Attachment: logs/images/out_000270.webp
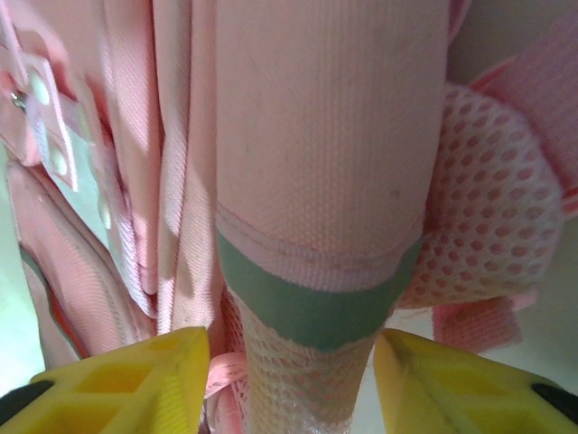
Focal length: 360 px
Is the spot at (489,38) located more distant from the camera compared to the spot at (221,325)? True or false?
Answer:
false
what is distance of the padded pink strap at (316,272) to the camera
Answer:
6.6 cm
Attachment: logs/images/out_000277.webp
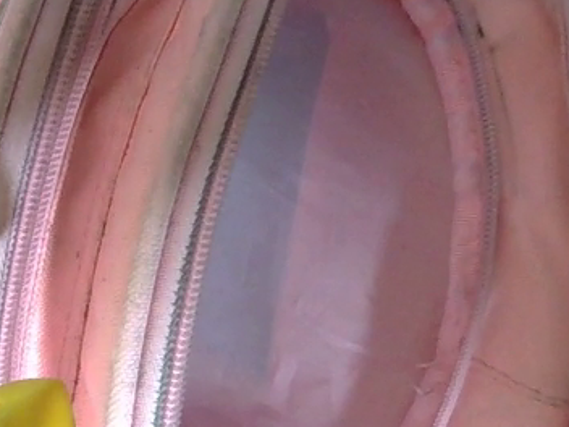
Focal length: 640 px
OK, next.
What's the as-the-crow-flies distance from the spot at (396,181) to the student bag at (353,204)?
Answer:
1.5 cm
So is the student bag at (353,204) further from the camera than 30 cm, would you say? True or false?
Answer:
false
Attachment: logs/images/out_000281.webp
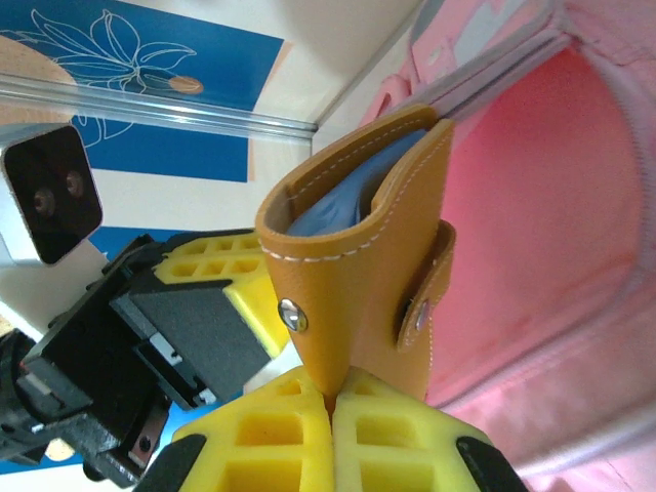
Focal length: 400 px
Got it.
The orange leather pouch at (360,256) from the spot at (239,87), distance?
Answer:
74.3 cm
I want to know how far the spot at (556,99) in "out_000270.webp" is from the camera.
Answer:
6.6 cm
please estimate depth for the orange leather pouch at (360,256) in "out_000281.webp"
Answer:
6.7 cm
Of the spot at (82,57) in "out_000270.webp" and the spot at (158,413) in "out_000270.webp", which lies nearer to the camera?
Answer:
the spot at (158,413) in "out_000270.webp"
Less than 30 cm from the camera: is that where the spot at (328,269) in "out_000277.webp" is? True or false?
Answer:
true
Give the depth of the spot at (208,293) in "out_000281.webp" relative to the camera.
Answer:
13.7 cm
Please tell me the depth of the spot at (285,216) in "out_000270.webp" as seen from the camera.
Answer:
6.5 cm
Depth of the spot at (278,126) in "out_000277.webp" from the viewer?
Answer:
18.9 cm
